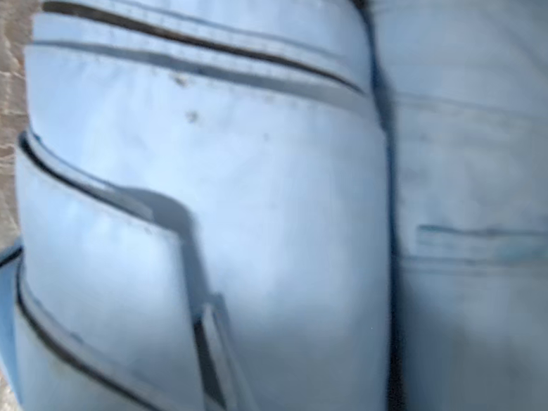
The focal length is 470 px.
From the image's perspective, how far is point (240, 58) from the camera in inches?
2.89

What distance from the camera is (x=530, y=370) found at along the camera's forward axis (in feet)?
0.247

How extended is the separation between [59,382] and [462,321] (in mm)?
62

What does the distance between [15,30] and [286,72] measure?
77mm

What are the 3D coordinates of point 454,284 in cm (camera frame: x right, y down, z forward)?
(2.7, 1.1, 7.8)

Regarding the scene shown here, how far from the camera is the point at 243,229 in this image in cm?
7.0

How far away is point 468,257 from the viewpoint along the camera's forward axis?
7.6cm

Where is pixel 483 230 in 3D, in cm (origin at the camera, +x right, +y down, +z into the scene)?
(3.1, 0.3, 7.6)

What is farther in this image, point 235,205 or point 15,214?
point 15,214

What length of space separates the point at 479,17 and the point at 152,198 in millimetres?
56

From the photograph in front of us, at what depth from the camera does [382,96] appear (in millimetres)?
84

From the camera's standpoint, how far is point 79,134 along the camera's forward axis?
0.234ft

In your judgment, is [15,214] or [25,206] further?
[15,214]

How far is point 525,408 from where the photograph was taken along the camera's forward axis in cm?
7.6

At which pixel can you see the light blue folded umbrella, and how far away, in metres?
[201, 212], 0.070 metres

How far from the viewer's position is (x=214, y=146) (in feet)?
0.230

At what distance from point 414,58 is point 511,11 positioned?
0.014 meters
